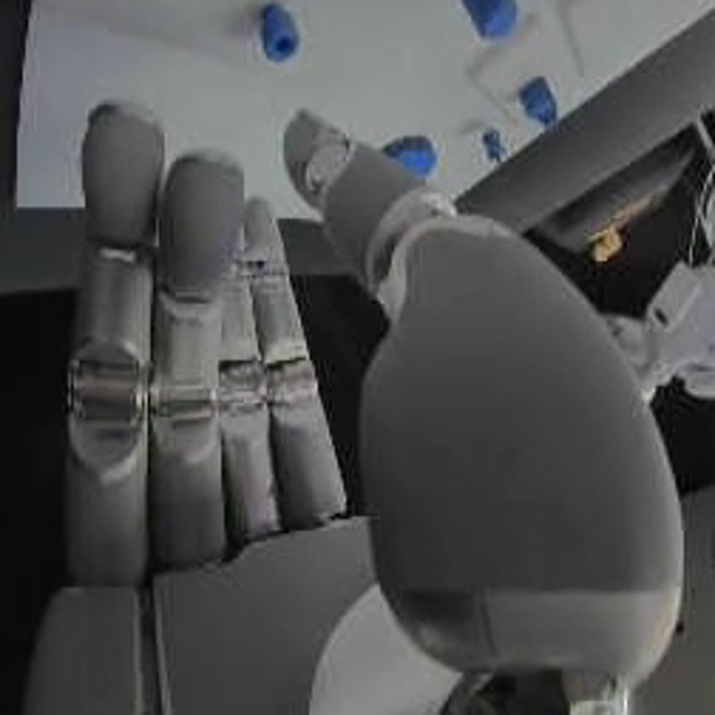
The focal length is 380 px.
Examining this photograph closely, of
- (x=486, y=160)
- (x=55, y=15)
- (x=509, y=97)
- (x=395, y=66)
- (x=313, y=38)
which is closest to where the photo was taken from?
(x=55, y=15)

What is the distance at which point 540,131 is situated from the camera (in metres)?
0.32

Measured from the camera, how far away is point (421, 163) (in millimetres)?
257

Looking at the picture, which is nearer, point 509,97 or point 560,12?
point 560,12

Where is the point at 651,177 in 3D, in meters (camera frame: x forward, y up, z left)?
(1.083, 0.494, -1.084)

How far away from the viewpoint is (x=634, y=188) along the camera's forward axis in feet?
3.75

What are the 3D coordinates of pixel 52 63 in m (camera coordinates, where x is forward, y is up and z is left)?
(0.092, 0.081, 0.110)

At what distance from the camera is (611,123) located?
371mm

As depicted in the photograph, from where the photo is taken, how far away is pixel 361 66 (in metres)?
0.17

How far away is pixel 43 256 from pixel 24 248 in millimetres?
15

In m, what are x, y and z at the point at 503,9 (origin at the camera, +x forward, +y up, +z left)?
(0.099, 0.091, -0.050)

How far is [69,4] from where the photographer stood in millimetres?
77

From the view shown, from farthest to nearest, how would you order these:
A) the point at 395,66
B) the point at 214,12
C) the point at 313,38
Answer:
the point at 395,66 → the point at 313,38 → the point at 214,12

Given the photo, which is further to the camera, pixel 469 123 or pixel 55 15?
pixel 469 123

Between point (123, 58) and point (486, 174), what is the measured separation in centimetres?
37.9

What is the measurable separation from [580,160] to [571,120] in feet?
0.54

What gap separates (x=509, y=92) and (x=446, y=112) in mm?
50

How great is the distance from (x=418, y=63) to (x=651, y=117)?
45.7 cm

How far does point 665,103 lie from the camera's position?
1.183 ft

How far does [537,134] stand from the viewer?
0.32 m

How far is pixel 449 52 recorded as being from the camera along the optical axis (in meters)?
0.18

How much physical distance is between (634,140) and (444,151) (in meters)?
0.42

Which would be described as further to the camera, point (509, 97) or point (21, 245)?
point (509, 97)
